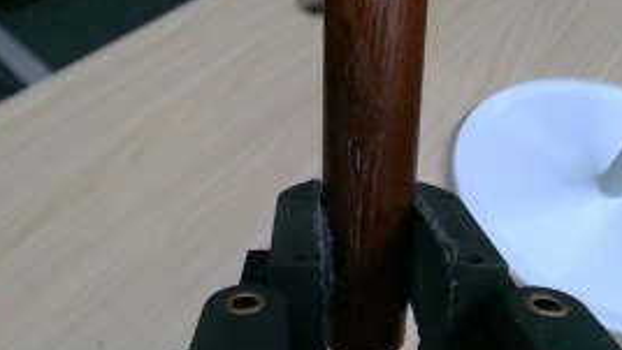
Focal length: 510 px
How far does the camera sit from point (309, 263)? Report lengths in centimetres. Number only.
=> 7.6
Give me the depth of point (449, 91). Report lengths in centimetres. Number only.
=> 39.4
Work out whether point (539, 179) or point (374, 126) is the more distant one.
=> point (539, 179)
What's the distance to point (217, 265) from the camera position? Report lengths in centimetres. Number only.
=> 28.5
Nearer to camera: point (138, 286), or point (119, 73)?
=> point (138, 286)
